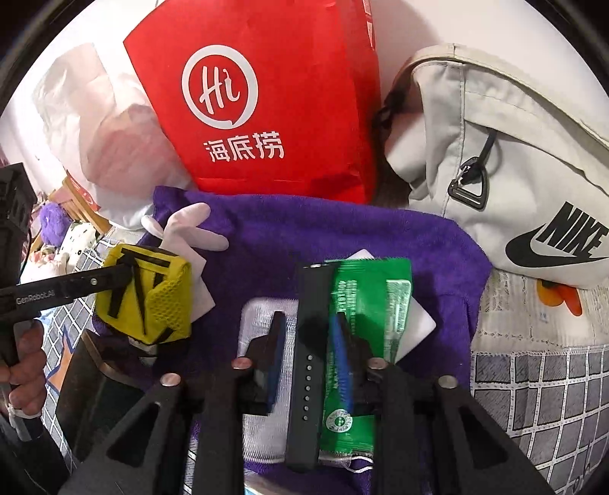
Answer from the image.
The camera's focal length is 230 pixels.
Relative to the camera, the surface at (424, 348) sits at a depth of 133 millimetres.
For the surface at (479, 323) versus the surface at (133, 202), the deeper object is the surface at (133, 202).
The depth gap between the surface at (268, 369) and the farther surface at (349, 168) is 107 millimetres.
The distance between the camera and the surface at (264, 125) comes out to 171 millimetres.
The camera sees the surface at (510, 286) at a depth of 159 millimetres.
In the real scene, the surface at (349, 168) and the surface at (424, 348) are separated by 150 millimetres, point to point.
